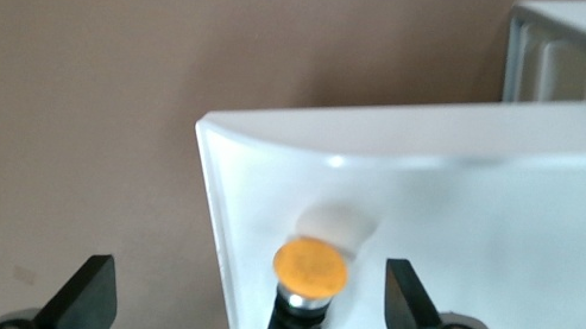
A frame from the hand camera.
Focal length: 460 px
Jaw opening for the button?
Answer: 1.5in.
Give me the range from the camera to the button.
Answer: 9.3in.
